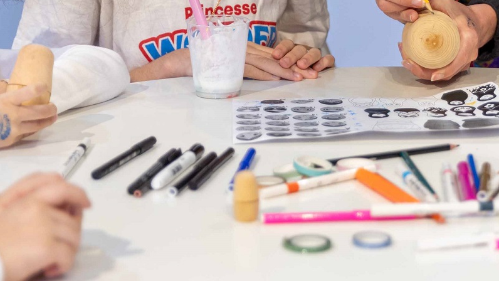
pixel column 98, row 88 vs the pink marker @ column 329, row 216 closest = the pink marker @ column 329, row 216
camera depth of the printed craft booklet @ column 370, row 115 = 1.5m
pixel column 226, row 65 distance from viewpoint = 1.6m
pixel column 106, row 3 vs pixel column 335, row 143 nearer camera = pixel column 335, row 143
